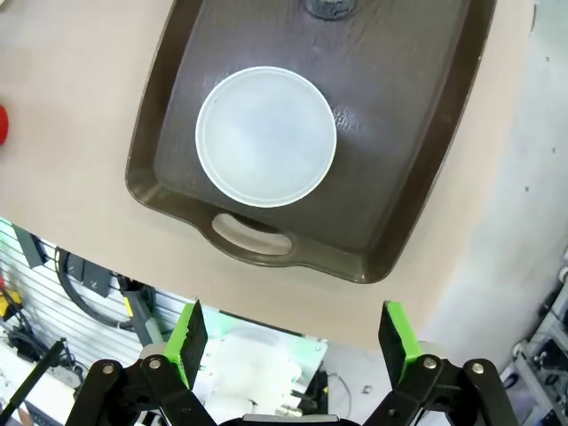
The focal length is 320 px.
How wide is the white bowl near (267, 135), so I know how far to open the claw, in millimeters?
113 millimeters

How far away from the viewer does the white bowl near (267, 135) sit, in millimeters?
292 millimeters

